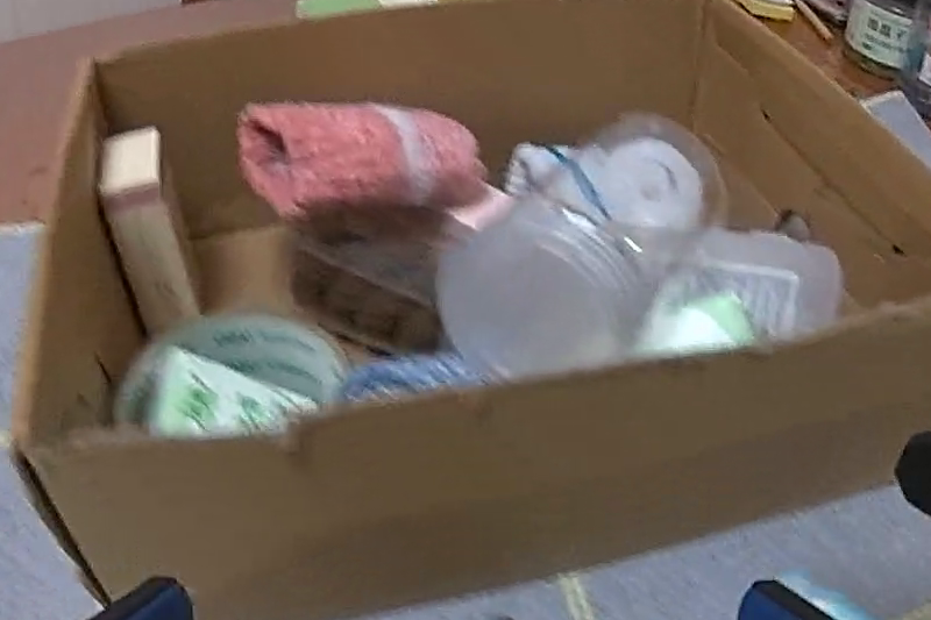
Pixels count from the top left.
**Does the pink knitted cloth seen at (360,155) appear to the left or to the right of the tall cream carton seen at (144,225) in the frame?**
Right

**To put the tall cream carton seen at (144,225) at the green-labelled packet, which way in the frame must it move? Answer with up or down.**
Down

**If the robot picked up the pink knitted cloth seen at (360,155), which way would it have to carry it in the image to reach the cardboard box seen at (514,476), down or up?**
Down

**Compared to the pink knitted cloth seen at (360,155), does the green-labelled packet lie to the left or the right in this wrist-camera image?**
Left

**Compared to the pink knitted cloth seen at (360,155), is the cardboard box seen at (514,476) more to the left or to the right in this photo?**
Right

